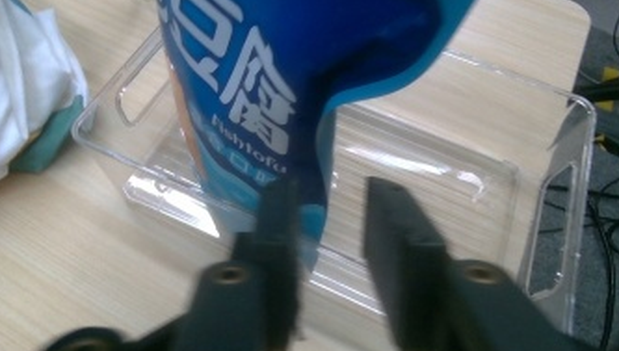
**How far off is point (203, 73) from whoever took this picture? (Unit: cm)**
The camera is 13.0 centimeters from point (203, 73).

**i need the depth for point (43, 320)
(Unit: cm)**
Maybe 22.9 centimeters.

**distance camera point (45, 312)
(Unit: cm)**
Around 23.1 centimeters.

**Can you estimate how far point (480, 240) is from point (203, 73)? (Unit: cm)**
Looks like 23.1 centimeters.

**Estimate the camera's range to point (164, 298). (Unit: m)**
It's about 0.242 meters away.

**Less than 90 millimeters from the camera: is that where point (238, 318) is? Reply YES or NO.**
YES

